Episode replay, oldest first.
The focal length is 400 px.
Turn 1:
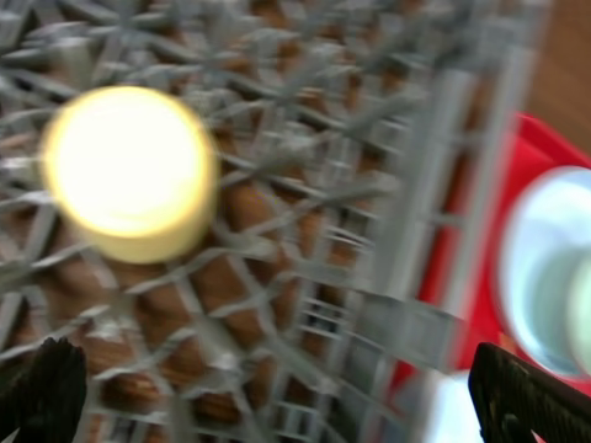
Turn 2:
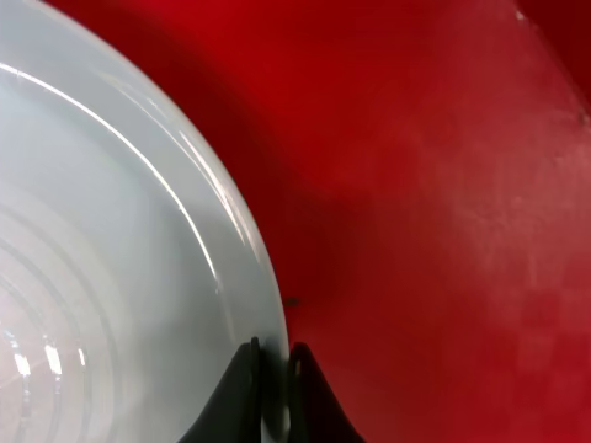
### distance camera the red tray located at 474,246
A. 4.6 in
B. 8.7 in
A. 4.6 in

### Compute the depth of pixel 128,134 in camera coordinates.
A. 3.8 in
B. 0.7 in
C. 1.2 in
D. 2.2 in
A. 3.8 in

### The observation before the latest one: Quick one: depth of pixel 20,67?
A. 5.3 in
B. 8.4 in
B. 8.4 in

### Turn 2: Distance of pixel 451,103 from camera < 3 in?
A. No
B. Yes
A. No

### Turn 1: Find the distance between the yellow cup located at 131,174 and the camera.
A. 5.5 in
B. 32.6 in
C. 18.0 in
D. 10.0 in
A. 5.5 in

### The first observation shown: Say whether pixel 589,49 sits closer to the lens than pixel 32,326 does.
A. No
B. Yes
A. No

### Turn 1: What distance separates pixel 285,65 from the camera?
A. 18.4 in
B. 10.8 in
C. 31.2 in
B. 10.8 in

